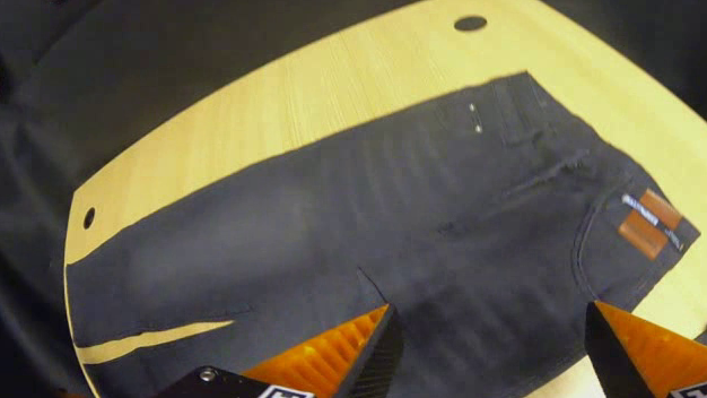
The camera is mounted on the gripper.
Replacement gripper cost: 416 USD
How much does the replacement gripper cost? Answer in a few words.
416 USD
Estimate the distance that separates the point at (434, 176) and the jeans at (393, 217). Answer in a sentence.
I get 6.1cm.
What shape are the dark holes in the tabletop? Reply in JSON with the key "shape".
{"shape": "round"}
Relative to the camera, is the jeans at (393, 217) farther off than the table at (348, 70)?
no
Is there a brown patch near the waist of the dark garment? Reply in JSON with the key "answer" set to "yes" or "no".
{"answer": "yes"}
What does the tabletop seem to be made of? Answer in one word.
Wood
